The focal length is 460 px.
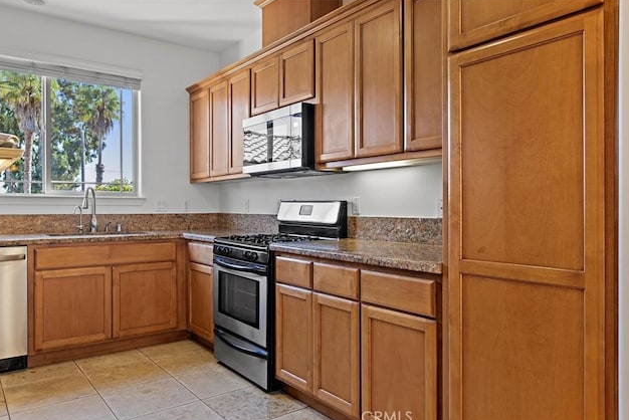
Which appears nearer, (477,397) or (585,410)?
(585,410)

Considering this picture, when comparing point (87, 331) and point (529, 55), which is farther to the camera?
point (87, 331)

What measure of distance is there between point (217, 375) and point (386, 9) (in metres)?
2.50

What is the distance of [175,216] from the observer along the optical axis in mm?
4489

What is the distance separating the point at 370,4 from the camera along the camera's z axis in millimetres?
2542

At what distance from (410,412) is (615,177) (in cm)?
123

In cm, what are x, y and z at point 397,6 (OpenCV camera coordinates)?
(43, -106, 240)

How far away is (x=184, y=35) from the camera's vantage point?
424 cm

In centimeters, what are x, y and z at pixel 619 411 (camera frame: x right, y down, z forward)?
(91, 60, 136)

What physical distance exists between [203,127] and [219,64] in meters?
0.83

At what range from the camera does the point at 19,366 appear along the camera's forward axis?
3.19 m

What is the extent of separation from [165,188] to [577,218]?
3.79m

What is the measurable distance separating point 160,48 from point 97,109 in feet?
2.73

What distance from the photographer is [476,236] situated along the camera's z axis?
170 cm

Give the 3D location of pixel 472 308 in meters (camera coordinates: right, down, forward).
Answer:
(0.59, 0.37, 1.71)

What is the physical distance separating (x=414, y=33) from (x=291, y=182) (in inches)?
68.3

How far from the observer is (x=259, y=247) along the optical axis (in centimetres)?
280

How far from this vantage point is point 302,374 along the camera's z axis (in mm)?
2532

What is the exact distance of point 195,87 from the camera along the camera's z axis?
439cm

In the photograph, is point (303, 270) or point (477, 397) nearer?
point (477, 397)

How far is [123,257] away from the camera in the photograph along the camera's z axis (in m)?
3.57

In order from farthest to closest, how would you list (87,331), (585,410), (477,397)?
1. (87,331)
2. (477,397)
3. (585,410)

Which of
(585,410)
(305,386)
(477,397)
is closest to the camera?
(585,410)
